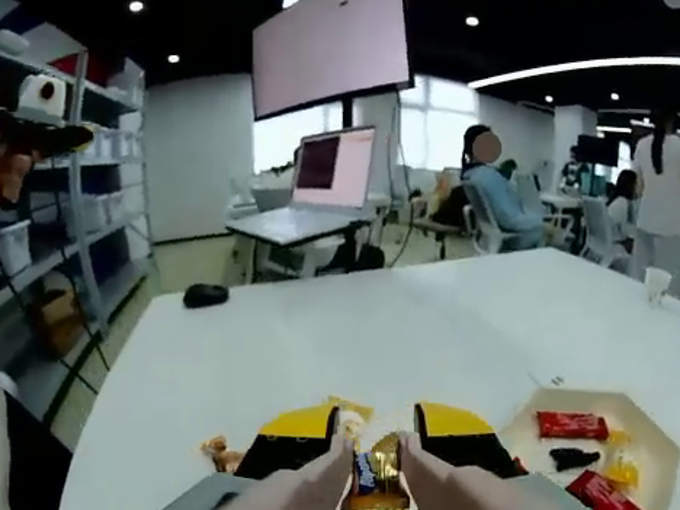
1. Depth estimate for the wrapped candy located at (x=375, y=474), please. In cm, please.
8.9 cm
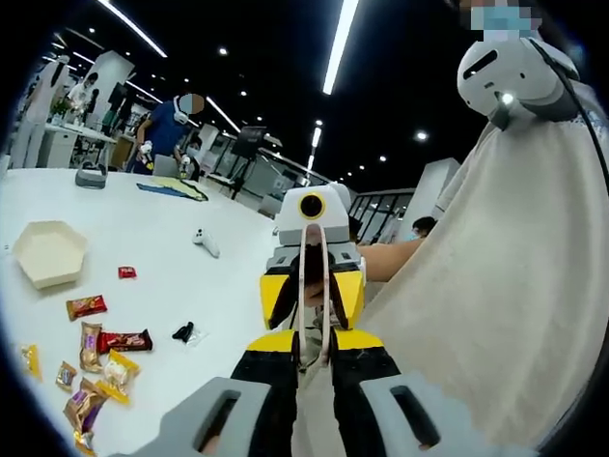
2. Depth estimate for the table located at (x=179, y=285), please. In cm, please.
39.0 cm
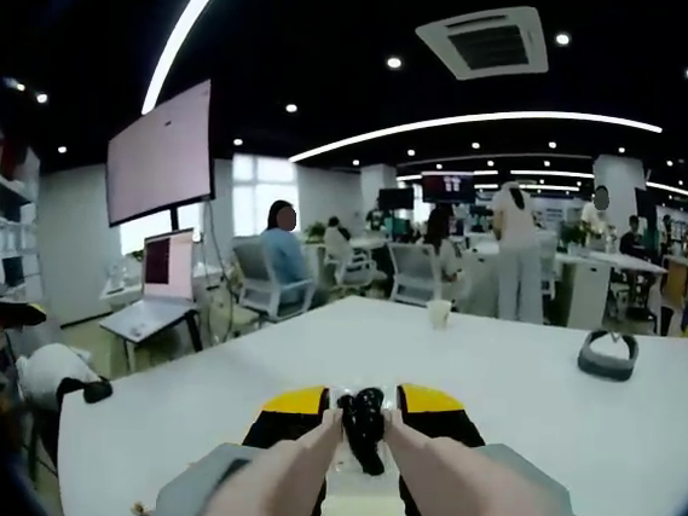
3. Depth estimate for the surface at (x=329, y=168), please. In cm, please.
595.8 cm
